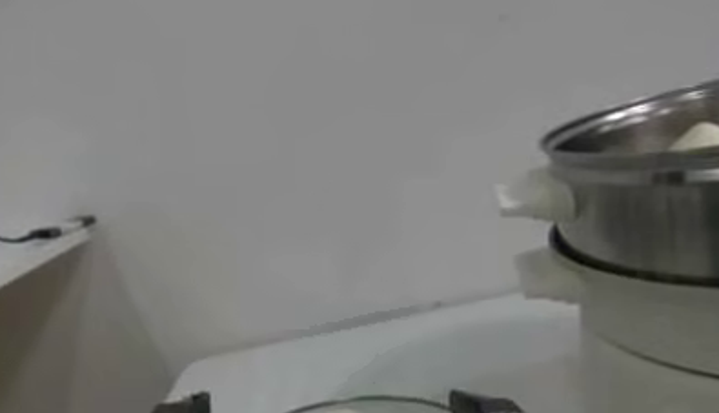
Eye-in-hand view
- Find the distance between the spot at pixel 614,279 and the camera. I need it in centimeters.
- Roughly 36.8 cm
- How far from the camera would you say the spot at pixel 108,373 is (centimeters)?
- Roughly 78.7 cm
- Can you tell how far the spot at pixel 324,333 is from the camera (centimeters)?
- Roughly 77.3 cm
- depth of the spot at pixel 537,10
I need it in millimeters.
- Roughly 708 mm
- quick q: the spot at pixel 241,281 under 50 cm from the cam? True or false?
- False
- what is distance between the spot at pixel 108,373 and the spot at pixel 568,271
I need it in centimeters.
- Roughly 64.5 cm
